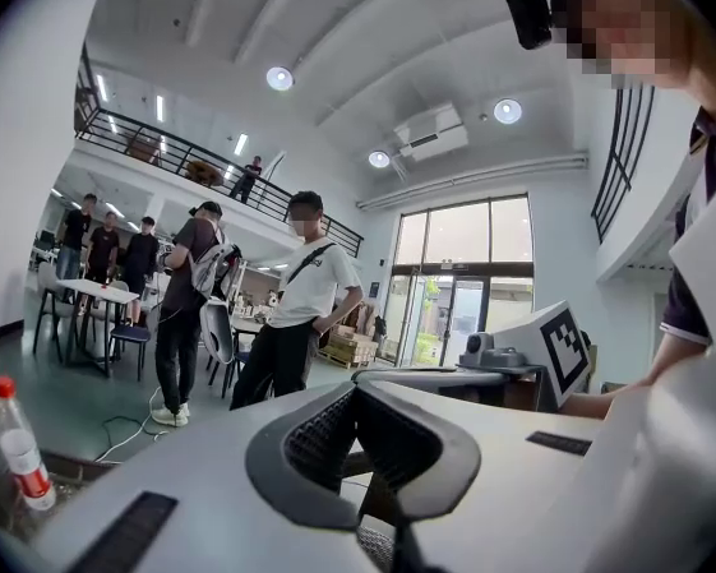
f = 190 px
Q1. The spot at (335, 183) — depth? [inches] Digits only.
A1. 186.0

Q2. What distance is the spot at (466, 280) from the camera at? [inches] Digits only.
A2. 143.1

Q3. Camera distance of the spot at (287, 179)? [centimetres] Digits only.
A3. 398.3

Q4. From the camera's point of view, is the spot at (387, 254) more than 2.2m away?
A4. yep

